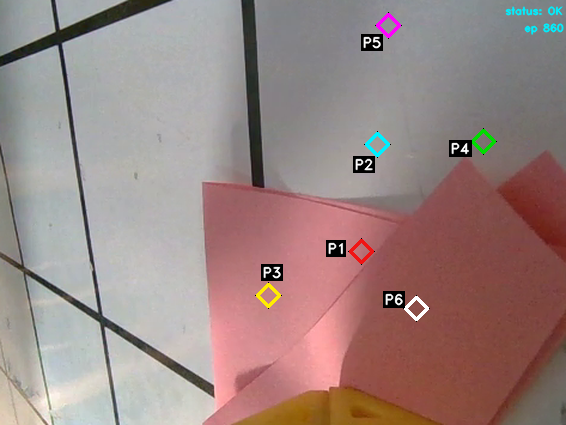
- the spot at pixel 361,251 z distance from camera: 3.1 inches
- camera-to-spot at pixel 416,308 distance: 2.8 inches
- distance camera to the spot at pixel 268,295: 3.9 inches
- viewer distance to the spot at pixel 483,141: 2.4 inches
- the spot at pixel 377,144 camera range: 2.9 inches
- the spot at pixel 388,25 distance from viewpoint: 2.8 inches
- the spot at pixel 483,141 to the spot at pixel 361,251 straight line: 1.1 inches
